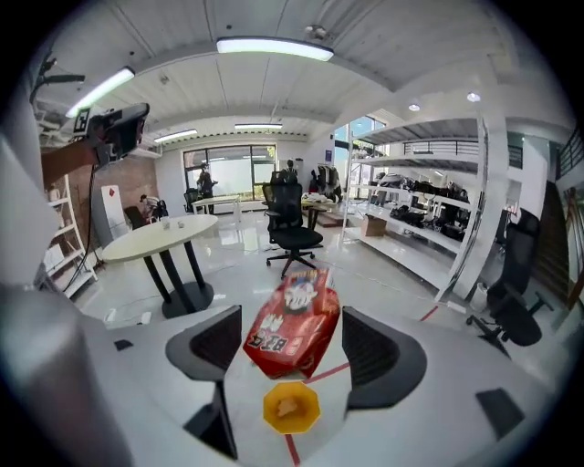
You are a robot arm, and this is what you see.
Question: What is the depth value of the spot at pixel column 297, row 188?
Answer: ~1.82 m

Question: How far apart, point to point, are the spot at pixel column 359, row 281 and the spot at pixel column 295, row 215?
Answer: ~1.22 m

Question: Judging from the image, how far is the spot at pixel column 231, row 268 from the spot at pixel column 297, row 188?
Answer: ~1.50 m

Question: Tell me the distance from the viewpoint to the spot at pixel column 295, row 215.
Answer: ~1.87 m

Question: How much distance separates the camera from the spot at pixel column 411, row 213?
Answer: ~1.54 m

Question: The spot at pixel column 359, row 281: more than 2 m from the lens or not?
Answer: no

Question: The spot at pixel column 346, row 294 vs the spot at pixel column 231, row 268, which is nearer the lens?
Answer: the spot at pixel column 346, row 294

